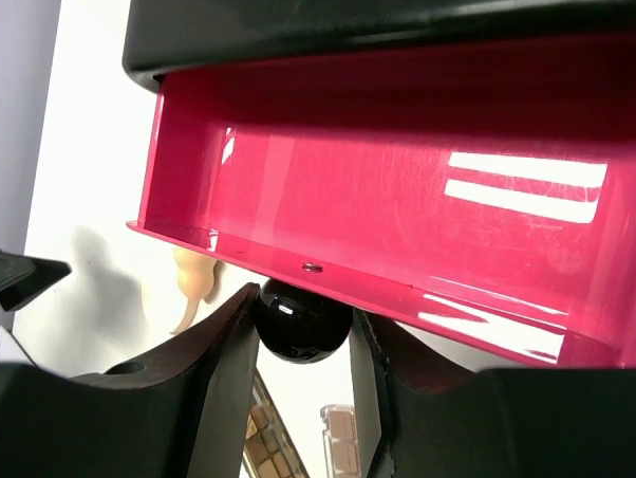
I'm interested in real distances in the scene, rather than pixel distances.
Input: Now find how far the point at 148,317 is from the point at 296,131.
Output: A straight line from the point at 296,131 to the point at 148,317 would be 35.5 centimeters long.
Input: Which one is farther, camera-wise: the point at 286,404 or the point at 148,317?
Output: Of the two, the point at 286,404 and the point at 148,317, the farther is the point at 148,317.
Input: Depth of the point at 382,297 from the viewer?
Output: Along the camera's viewing axis, the point at 382,297 is 10.9 centimeters out.
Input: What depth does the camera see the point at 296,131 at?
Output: The picture puts the point at 296,131 at a depth of 15.5 centimeters.
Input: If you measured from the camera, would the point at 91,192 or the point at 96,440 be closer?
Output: For the point at 91,192 versus the point at 96,440, closer to the camera is the point at 96,440.
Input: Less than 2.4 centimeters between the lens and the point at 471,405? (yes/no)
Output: no
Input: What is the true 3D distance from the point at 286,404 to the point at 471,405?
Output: The vector from the point at 286,404 to the point at 471,405 has a length of 31.6 centimeters.
